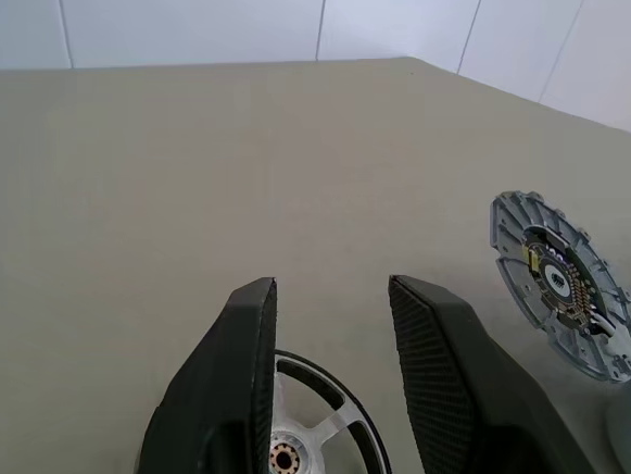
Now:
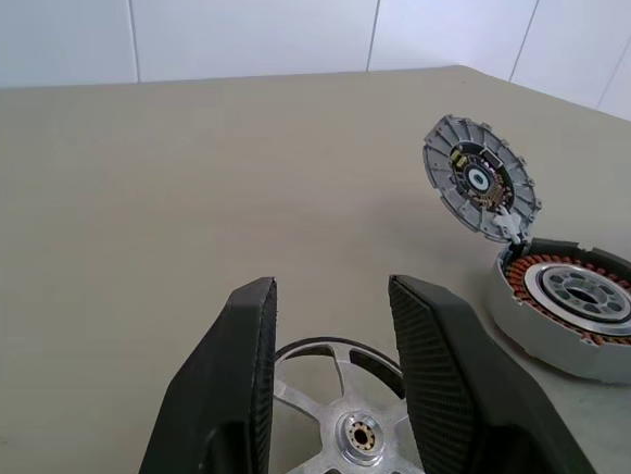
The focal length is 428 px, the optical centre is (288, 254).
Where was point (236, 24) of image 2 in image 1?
[177, 8]
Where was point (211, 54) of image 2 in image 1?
[151, 40]
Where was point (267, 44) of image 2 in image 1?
[212, 30]
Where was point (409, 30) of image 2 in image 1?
[358, 20]
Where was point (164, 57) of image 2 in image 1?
[100, 42]
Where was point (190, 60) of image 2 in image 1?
[129, 46]
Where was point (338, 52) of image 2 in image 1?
[286, 41]
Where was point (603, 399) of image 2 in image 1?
hidden
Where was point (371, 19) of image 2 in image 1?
[320, 6]
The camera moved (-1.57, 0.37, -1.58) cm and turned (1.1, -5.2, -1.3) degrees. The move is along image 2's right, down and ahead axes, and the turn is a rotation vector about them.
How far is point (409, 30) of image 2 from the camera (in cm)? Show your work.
Match in image 1: (358, 20)
Lens distortion: small
Corrected for the turn = (358, 20) rotated by (-1.1, 5.2, 1.3) degrees = (403, 28)
Shift in x = 403 − 409 = -6 px, too small to triangulate
Depth by eye ≈ 69.7 cm
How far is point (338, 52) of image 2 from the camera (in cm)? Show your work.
Match in image 1: (286, 41)
Lens distortion: small
Corrected for the turn = (286, 41) rotated by (-1.1, 5.2, 1.3) degrees = (329, 51)
Shift in x = 329 − 338 = -9 px, too small to triangulate
Depth by eye ≈ 67.4 cm
